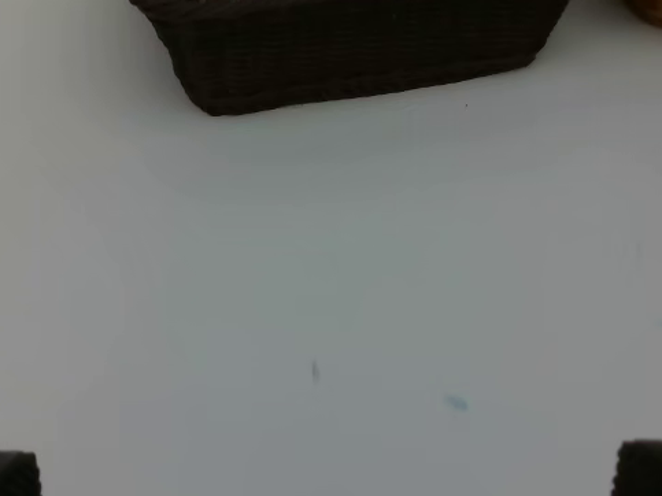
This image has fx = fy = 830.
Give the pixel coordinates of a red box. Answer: I'd need a view that shows the red box, and this one doesn't.
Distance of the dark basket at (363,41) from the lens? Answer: 472 millimetres
